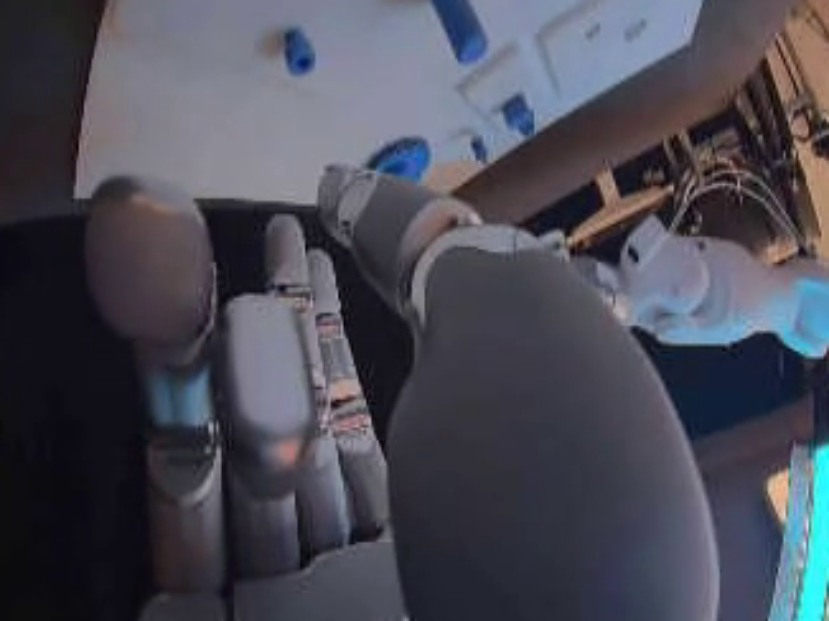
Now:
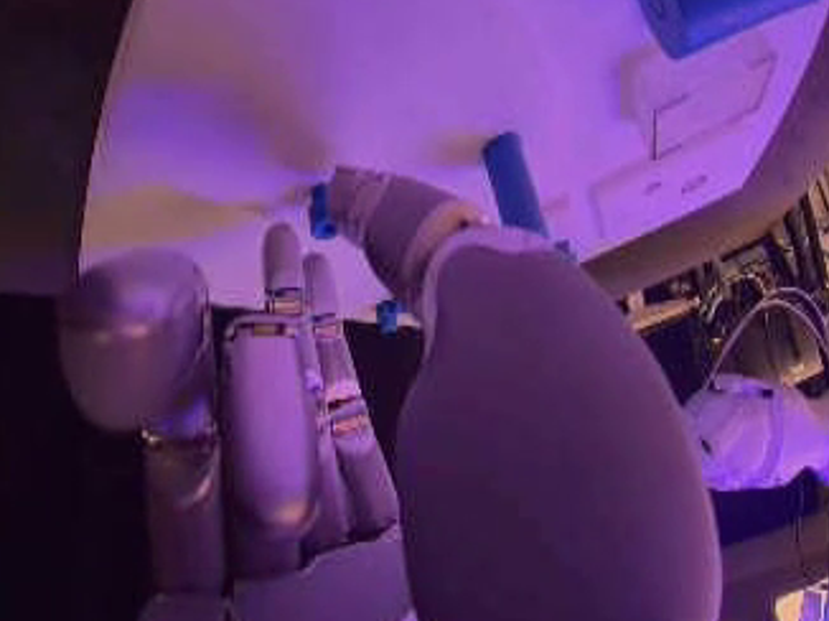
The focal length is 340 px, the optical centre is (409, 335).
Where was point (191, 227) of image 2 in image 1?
[182, 97]
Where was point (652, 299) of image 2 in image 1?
[625, 187]
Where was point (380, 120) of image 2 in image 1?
out of view
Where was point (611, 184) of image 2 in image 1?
[555, 29]
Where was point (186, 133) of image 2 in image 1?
out of view
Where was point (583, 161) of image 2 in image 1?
[523, 4]
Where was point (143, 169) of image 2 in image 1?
[144, 36]
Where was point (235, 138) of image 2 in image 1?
out of view
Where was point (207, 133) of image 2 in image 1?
out of view
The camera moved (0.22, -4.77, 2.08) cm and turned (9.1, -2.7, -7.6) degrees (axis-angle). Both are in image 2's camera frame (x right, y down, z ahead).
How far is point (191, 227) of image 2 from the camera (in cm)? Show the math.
Same point in image 1: (182, 97)
Lens distortion: too large to triangulate
Depth ≈ 12.9 cm
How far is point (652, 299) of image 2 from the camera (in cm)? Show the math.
Same point in image 1: (625, 187)
Lens distortion: too large to triangulate
Depth ≈ 134.7 cm
